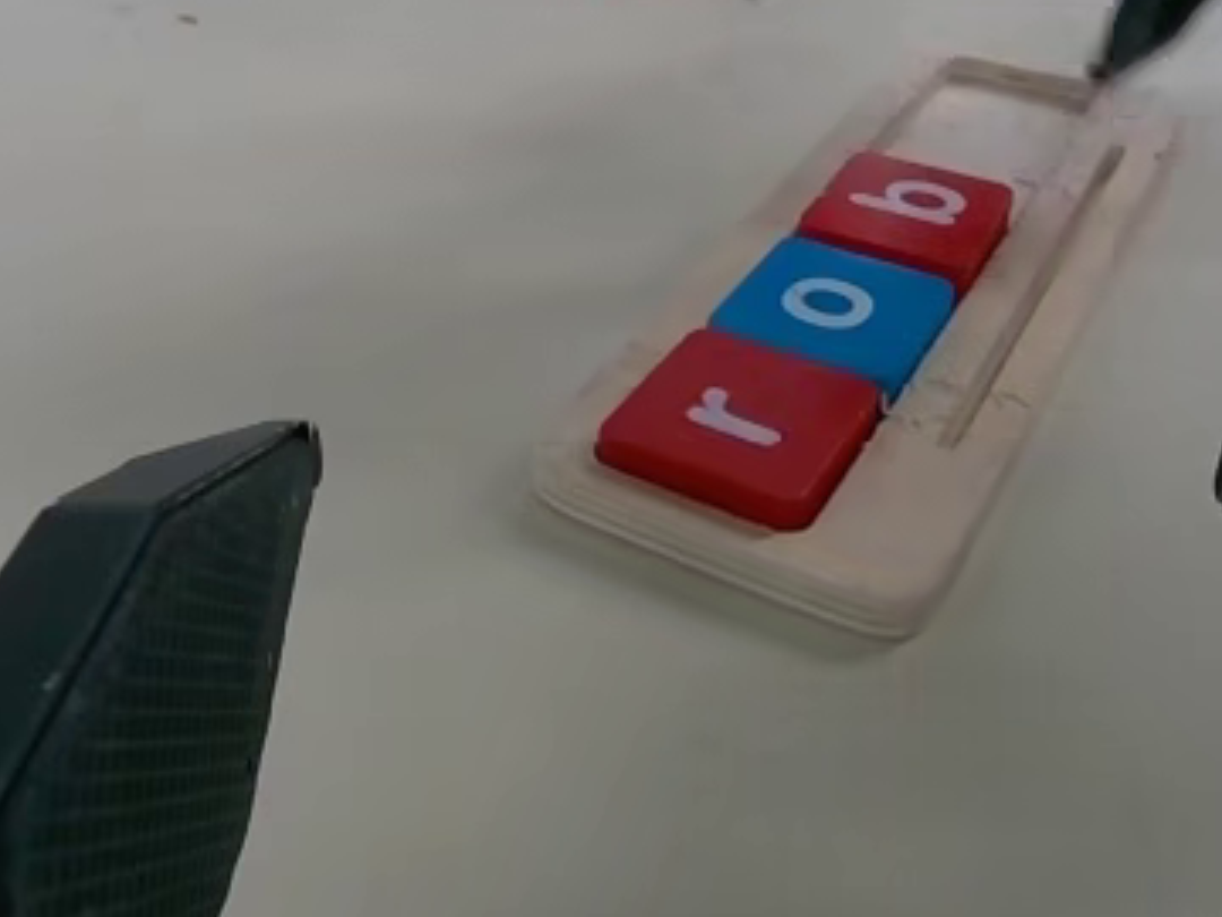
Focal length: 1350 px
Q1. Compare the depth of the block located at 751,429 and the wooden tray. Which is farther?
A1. the wooden tray

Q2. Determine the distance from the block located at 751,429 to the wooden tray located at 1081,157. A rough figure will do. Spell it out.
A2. twelve centimetres

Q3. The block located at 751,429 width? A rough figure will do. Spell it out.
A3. three centimetres

